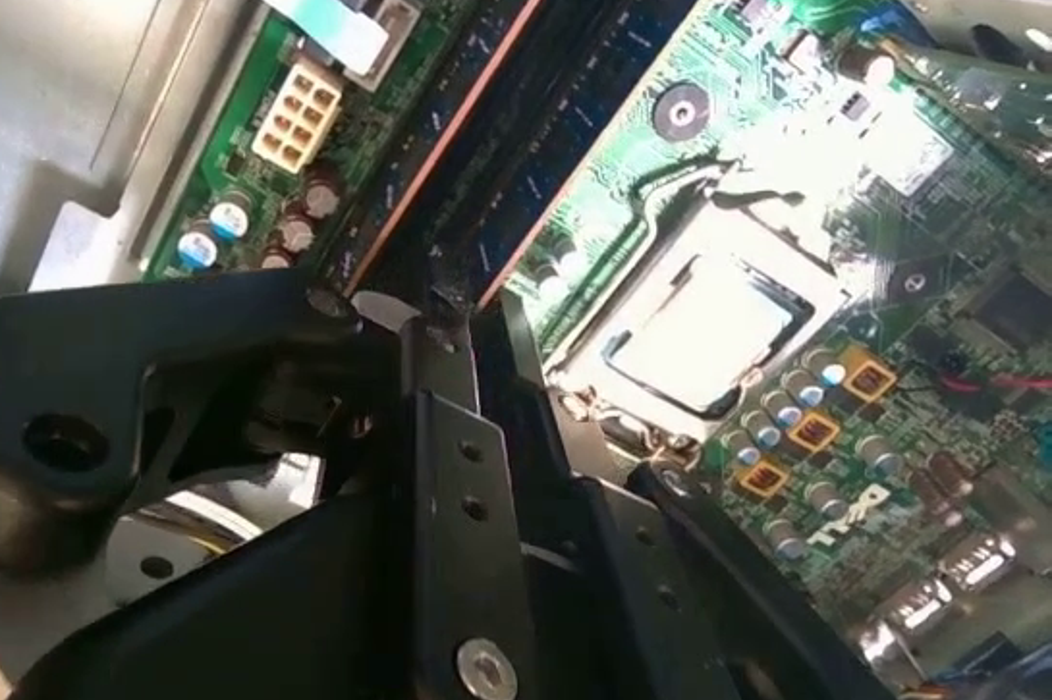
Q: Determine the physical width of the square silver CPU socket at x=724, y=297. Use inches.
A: about 2.2 in
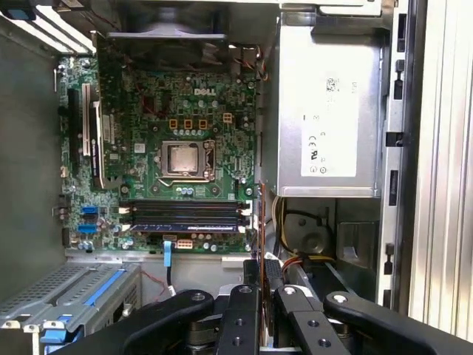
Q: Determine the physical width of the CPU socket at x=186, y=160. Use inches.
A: about 1.8 in
